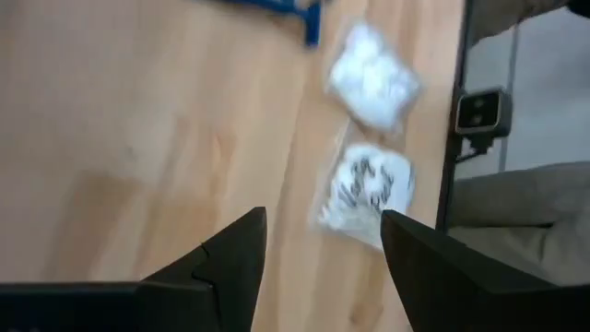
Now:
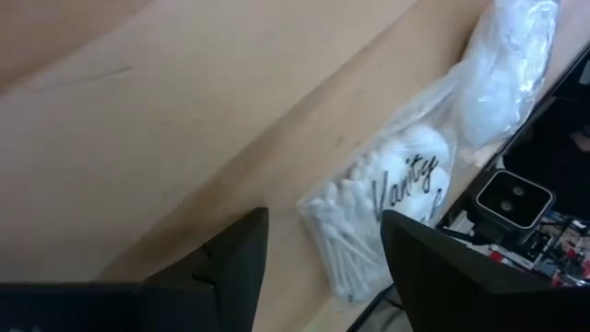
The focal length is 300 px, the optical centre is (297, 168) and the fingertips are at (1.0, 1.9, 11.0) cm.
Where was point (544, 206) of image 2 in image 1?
[498, 101]
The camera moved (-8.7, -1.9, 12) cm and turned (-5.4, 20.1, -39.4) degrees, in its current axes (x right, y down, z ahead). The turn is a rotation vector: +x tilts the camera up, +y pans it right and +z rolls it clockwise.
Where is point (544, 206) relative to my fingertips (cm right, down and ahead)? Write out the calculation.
In image 1: (498, 101)
Lens distortion: small
Without the rotation = (498, 101) rotated by (5.4, -20.1, 39.4) degrees = (383, 176)
Parallax in x = 383 - 544 = -161 px
Pixels from centre = 383 - 297 = 86 px
Depth = (focal length * move right - pixels from centre * move ahead) / parallax = (300 * (-8.7) - 86 * 12) / (-161) = (-2610 - 1032) / (-161) = -3642 / (-161) = 22.6 cm
Right of the camera ~ 18.9 cm
Down from the camera ~ 2.8 cm
Offset = (right, down, depth) - fingertips = (18.9, 2.8, 22.6) - (1.0, 1.9, 11.0) = (17.9, 0.9, 11.6) cm
Between the fingers? no
